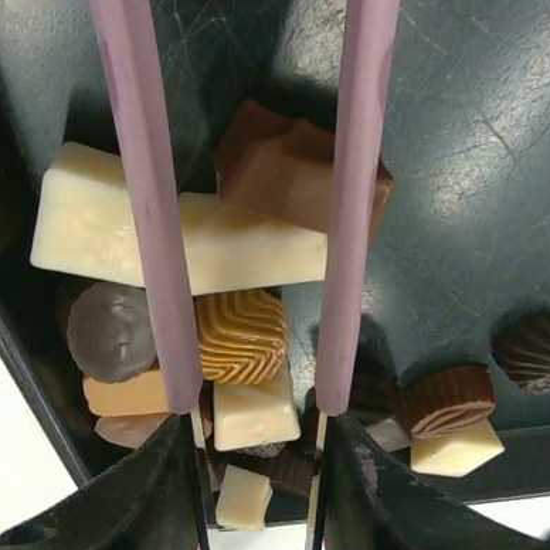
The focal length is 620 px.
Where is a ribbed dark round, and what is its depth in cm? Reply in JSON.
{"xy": [536, 345], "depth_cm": 19.7}
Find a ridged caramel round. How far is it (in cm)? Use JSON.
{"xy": [240, 316], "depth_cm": 16.4}
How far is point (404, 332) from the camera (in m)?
0.20
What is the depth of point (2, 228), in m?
0.13
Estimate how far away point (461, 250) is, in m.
0.17
